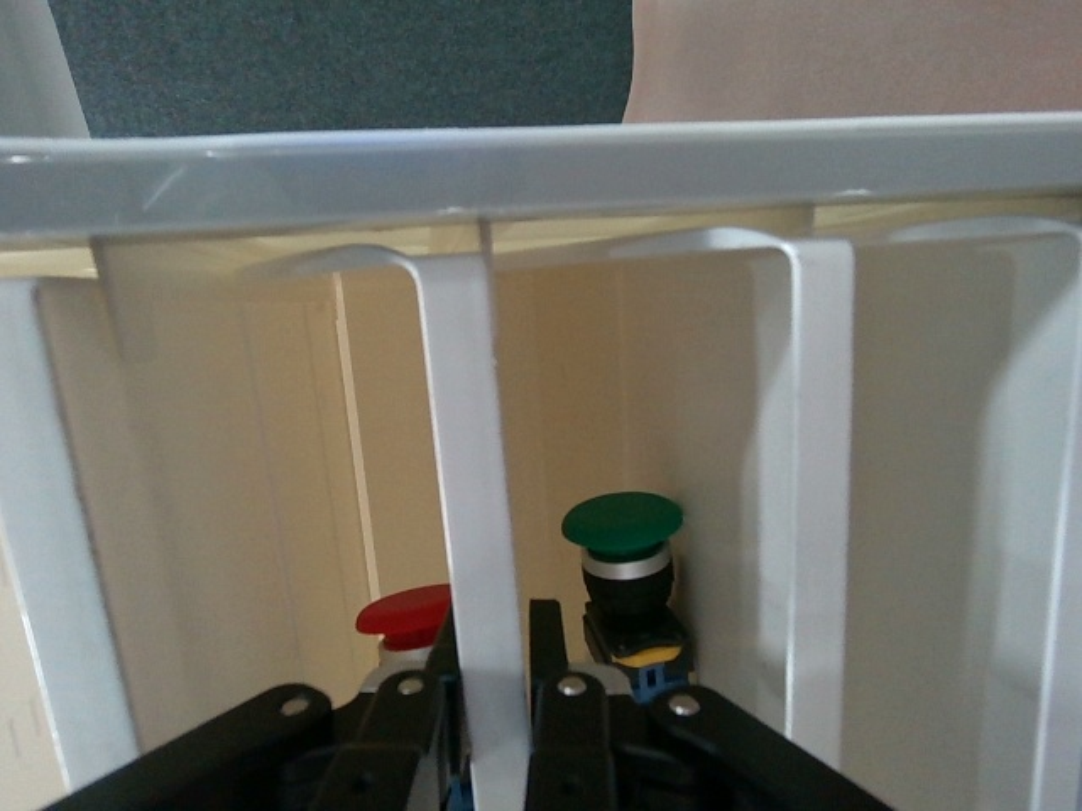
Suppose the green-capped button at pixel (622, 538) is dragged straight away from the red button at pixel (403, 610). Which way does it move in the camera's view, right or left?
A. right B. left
A. right
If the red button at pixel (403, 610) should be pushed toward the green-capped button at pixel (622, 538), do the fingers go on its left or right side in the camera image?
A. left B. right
A. left
